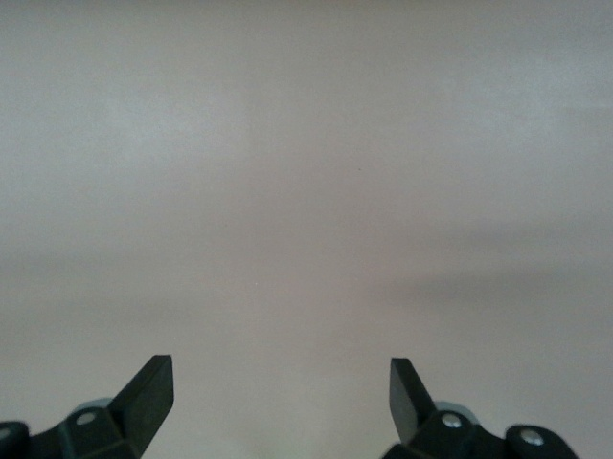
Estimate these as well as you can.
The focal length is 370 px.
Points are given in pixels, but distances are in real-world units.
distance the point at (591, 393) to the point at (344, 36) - 674 millimeters
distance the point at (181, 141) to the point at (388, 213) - 329 millimeters
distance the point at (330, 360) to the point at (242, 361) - 145 millimeters
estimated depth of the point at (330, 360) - 601 millimeters
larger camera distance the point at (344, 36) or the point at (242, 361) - the point at (242, 361)
